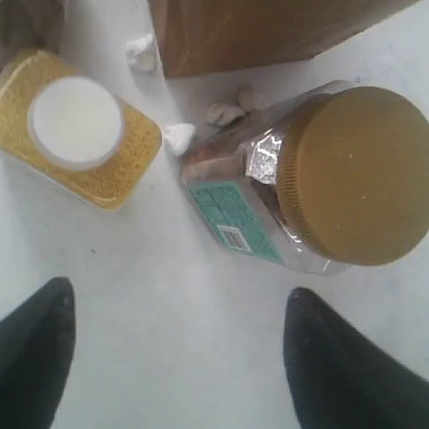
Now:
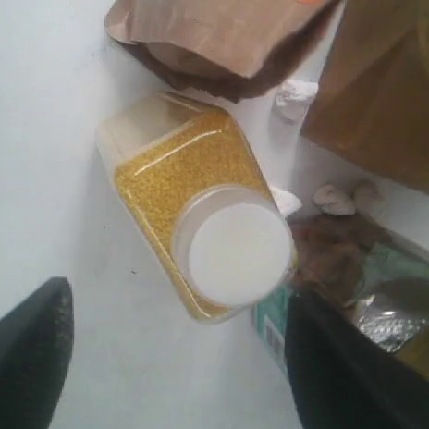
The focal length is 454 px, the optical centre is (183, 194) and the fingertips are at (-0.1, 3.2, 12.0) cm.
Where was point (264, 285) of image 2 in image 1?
[108, 135]
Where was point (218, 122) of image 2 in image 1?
[30, 52]
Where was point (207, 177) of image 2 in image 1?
[40, 91]
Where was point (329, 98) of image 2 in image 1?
[162, 32]
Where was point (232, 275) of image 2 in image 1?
[78, 137]
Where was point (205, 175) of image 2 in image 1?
[38, 92]
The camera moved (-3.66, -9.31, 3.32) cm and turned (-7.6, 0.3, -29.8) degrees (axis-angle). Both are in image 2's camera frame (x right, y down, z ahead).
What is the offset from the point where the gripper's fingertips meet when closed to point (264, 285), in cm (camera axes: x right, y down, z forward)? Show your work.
Same point in image 1: (108, 135)
Lens distortion: small
Corrected for the turn = (108, 135) rotated by (7.6, -0.3, 29.8) degrees = (159, 43)
Disparity in y = 43 - 285 = -242 px
Pixels from centre = 43 - 194 = -151 px
Depth = (focal length × move down - pixels from centre × move ahead) / disparity = (454 × (-9.31) - (-151) × 3.32) / (-242) = (-4226.74 - (-501.32)) / (-242) = -3725.42 / (-242) = 15.4 cm
Right of the camera = (x - centre x) × depth / focal length = (264 - 183) × 15.4 / 454 = 2.7 cm
Down from the camera = (y - centre y) × depth / focal length = (285 - 194) × 15.4 / 454 = 3.1 cm
Offset = (right, down, depth) - fingertips = (2.7, 3.1, 15.4) - (-0.1, 3.2, 12.0) = (2.8, -0.1, 3.4) cm
Between the fingers? no
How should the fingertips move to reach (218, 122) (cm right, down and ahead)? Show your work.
Same point in image 1: (30, 52)
Lens distortion: small
Corrected for the turn = (30, 52) rotated by (7.6, -0.3, 29.8) degrees = (130, -78)
Disparity in y = -78 - 122 = -200 px
Pixels from centre = -78 - 194 = -272 px
Depth = (focal length × move down - pixels from centre × move ahead) / disparity = (454 × (-9.31) - (-272) × 3.32) / (-200) = (-4226.74 - (-903.04)) / (-200) = -3323.7 / (-200) = 16.6 cm
Right of the camera = (x - centre x) × depth / focal length = (218 - 183) × 16.6 / 454 = 1.3 cm
Down from the camera = (y - centre y) × depth / focal length = (122 - 194) × 16.6 / 454 = -2.6 cm
Offset = (right, down, depth) - fingertips = (1.3, -2.6, 16.6) - (-0.1, 3.2, 12.0) = (1.4, -5.8, 4.6) cm
Between the fingers? no
